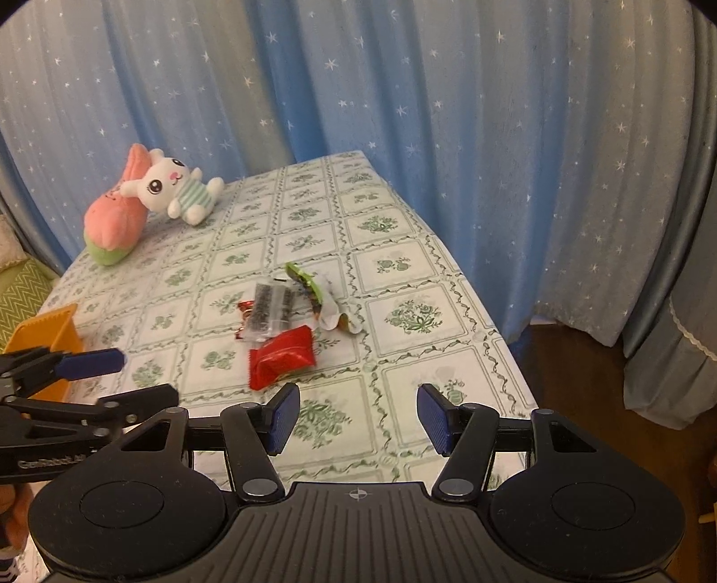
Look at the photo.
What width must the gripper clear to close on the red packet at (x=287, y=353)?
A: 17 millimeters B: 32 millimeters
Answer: B
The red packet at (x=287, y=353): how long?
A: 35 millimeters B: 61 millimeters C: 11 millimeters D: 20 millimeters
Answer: B
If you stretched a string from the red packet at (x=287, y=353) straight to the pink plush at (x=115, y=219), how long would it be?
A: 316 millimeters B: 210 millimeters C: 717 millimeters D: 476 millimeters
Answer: D
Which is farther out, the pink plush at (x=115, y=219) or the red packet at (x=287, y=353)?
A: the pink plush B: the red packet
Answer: A
